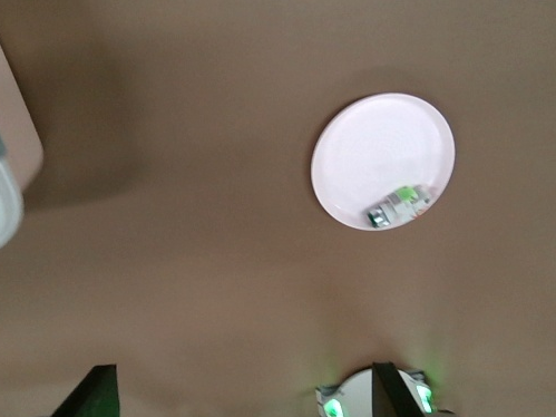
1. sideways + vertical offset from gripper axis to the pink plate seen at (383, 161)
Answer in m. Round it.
right 0.16, up 0.08
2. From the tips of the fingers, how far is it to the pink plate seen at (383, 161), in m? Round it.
0.45
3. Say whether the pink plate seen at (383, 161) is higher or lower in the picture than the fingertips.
higher
